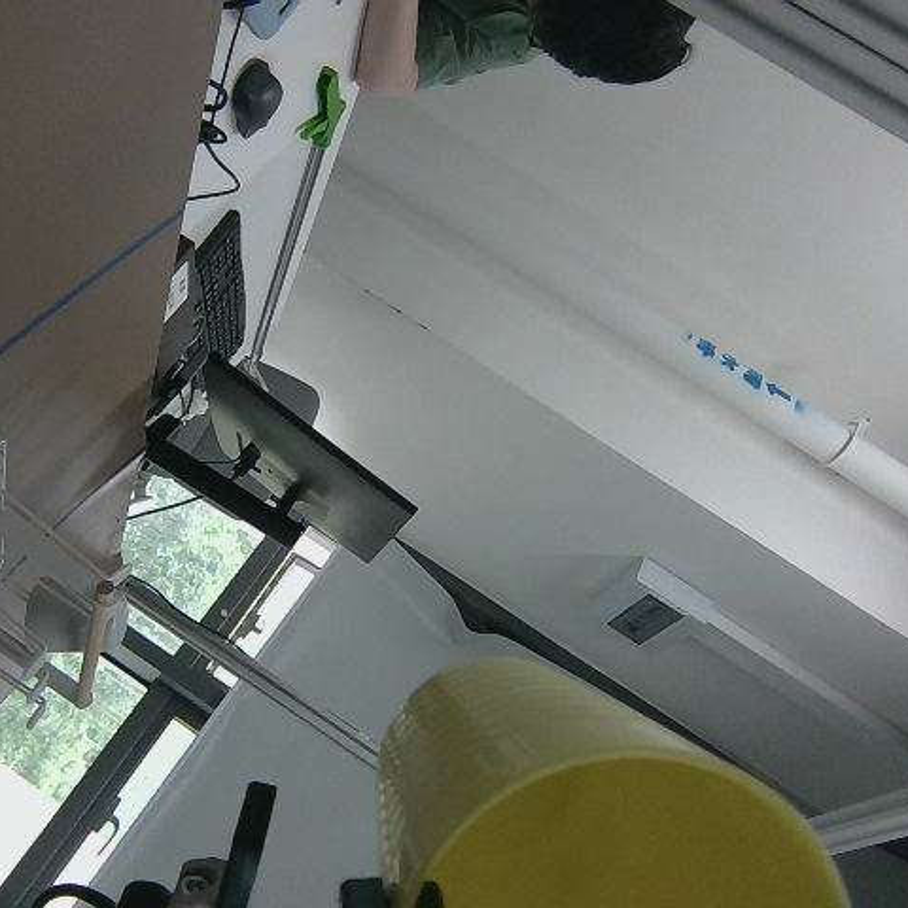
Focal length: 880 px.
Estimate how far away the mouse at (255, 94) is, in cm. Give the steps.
Physical span ≈ 6.6 cm
Edge pixels: (234, 116), (274, 76)
Apparent span = √((274 - 234)² + (116 - 76)²) = 57 px
Depth = focal length · physical span / apparent span = 880 · 6.6 / 57 = 101.9 cm
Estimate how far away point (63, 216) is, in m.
0.645
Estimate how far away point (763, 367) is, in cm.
275.5
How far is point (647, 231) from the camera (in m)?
2.680
